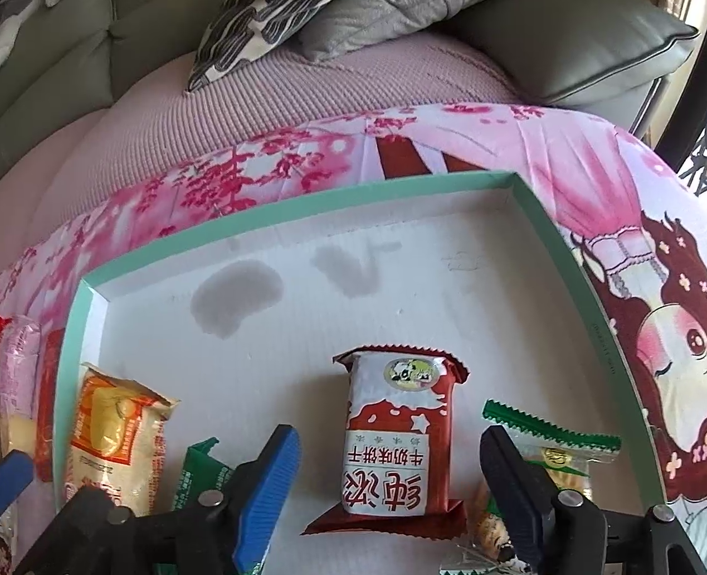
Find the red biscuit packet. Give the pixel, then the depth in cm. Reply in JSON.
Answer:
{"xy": [400, 437], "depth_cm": 11.5}

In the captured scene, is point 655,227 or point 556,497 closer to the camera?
point 556,497

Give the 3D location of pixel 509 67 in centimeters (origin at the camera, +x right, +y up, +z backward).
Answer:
(18.1, 28.4, -33.2)

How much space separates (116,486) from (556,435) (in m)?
0.192

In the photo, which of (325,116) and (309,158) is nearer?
(309,158)

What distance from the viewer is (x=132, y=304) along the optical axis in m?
0.197

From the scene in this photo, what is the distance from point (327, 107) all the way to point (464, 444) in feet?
1.020

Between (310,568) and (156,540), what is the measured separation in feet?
0.282

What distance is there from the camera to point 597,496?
4.13 inches

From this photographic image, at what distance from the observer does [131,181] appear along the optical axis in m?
0.307

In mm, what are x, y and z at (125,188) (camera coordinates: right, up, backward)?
(-240, 113, -292)

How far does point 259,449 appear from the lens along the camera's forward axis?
0.142 metres

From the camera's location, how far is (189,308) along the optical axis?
0.620 feet

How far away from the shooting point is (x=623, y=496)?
100 millimetres

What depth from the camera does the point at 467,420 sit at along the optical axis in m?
0.138

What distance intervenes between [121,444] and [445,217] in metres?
0.212

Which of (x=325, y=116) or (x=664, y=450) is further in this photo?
(x=325, y=116)

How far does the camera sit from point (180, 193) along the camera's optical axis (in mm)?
253
